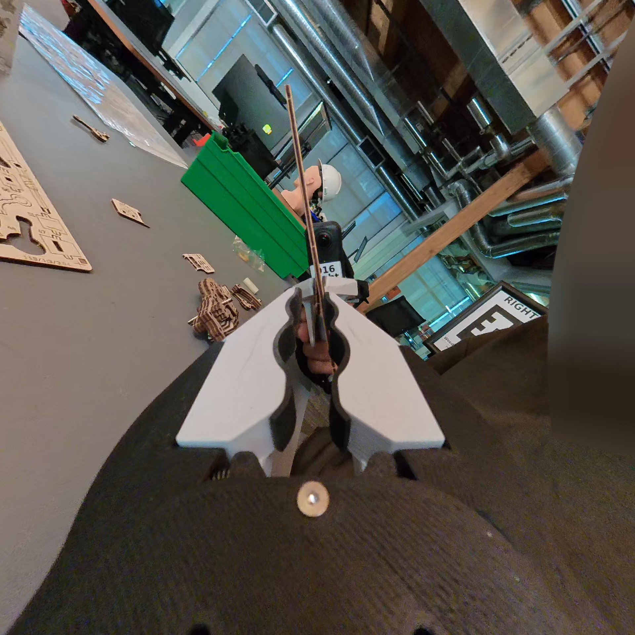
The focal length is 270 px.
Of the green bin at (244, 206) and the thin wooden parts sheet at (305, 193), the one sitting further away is the green bin.
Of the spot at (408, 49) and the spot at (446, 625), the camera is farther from the spot at (408, 49).
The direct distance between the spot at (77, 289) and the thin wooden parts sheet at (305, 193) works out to 0.15 metres.
